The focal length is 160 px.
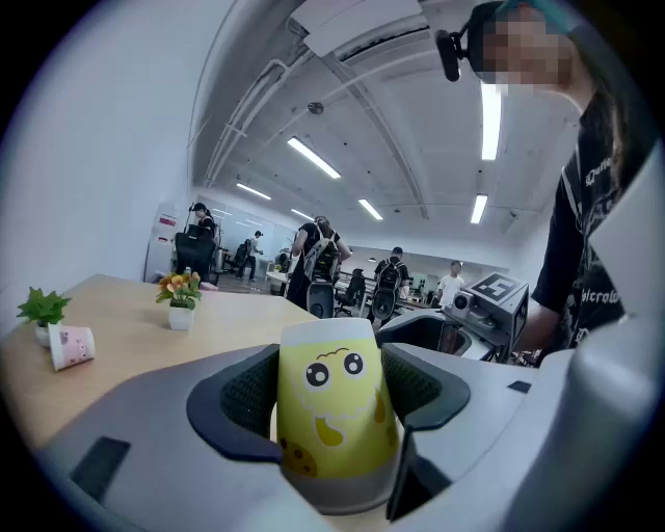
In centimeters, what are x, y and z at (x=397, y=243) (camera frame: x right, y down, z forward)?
(233.1, -81.7, 538.7)

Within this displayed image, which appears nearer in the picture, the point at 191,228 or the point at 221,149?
the point at 191,228

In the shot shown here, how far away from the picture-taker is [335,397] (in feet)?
0.238

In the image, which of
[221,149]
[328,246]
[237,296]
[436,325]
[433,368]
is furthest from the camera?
[221,149]

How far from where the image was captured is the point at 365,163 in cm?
340.2

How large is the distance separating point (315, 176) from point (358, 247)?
3058mm

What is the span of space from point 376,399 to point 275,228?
5.995 metres

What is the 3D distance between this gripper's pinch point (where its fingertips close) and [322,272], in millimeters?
1400

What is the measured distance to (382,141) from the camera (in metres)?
2.558

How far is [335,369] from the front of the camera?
7.8 cm

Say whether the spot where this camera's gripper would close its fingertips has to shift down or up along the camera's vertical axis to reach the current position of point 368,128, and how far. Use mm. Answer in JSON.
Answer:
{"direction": "up", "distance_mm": 2641}

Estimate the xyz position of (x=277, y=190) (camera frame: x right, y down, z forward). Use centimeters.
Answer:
(-204.1, -282.0, 532.8)

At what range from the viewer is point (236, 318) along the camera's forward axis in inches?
19.57

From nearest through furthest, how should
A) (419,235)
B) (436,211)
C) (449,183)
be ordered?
(449,183) < (436,211) < (419,235)

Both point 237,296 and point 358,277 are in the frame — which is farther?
point 358,277

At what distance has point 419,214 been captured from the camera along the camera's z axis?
4840 millimetres

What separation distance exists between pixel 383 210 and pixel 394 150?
9.904 feet

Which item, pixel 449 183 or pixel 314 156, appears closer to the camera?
pixel 314 156

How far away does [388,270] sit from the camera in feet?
7.774

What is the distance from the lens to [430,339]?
0.188 m

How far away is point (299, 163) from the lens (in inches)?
155.31

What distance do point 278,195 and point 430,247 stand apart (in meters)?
5.744

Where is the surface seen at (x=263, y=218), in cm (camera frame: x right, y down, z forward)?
(-249.2, -171.1, 523.2)

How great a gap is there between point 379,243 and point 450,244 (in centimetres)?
248.2

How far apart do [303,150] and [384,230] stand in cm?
418.6

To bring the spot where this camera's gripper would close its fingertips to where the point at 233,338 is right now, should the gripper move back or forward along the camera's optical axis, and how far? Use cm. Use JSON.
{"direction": "forward", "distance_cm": 26.3}

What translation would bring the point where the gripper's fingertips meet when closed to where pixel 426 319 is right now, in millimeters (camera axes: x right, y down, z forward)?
(121, 20, 81)
